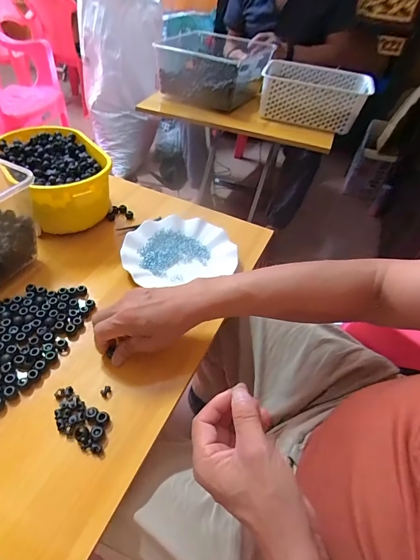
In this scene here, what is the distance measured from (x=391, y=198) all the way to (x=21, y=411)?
1735mm

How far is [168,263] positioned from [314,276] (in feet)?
0.77

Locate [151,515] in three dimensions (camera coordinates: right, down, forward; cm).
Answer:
(-6.0, 23.7, 31.1)

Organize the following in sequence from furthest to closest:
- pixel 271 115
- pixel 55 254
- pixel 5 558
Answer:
pixel 271 115 → pixel 55 254 → pixel 5 558

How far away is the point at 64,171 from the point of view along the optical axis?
54.9cm

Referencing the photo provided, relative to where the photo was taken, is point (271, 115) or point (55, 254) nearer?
point (55, 254)

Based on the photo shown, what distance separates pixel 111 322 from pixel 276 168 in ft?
4.56

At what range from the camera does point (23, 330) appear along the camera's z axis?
0.41 meters

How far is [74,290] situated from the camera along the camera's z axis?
1.521ft

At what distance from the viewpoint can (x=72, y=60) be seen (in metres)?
2.33

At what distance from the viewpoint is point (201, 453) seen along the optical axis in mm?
275

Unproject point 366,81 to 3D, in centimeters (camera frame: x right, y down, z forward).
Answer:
(46.2, -59.5, 110.2)

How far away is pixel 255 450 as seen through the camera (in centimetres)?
25.7

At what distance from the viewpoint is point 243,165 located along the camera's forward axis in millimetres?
2130

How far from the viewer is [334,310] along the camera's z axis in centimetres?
41.7

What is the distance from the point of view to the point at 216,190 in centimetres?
170.3

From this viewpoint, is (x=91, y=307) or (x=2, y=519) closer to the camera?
(x=2, y=519)

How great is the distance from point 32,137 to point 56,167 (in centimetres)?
10.1

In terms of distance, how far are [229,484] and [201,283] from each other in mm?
226

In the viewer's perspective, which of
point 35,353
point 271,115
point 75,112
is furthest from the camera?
point 75,112

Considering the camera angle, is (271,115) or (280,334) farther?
(271,115)

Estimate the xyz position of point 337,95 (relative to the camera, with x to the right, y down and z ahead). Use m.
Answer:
(0.347, -0.512, 1.009)

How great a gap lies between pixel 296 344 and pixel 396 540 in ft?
0.90
